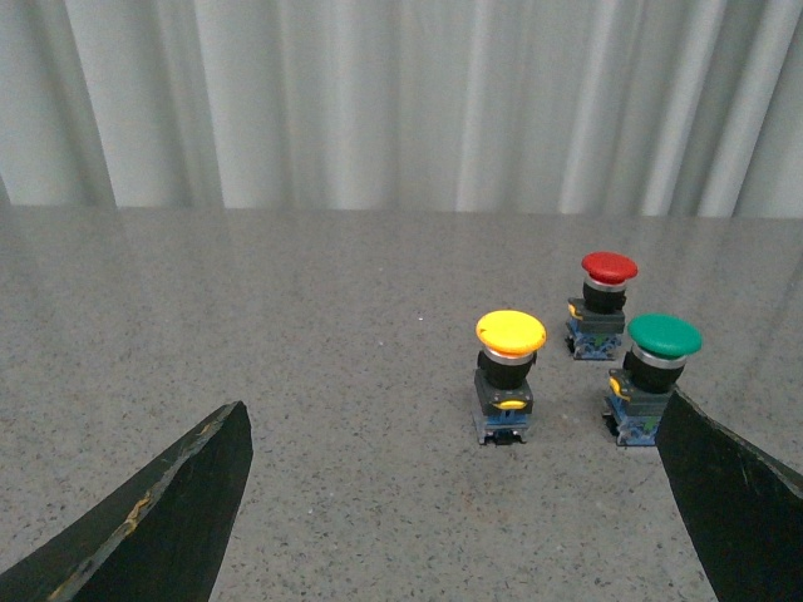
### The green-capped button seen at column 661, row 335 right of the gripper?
Yes

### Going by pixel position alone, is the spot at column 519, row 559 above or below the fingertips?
Below

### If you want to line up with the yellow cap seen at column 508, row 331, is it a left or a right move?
right

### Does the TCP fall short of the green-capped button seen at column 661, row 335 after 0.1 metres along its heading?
Yes

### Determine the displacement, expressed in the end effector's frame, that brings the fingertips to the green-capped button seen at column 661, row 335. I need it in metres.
0.14 right / 0.08 down / 0.16 forward

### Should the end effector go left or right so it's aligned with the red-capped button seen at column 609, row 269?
right

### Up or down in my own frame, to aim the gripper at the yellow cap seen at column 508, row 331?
down

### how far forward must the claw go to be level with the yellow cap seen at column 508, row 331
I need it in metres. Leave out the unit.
0.16

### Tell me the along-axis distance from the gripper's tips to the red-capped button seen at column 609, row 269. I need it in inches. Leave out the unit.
9

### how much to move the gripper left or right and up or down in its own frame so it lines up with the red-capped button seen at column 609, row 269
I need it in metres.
0.14 right / 0.08 down

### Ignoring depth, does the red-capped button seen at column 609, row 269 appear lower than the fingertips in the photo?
No

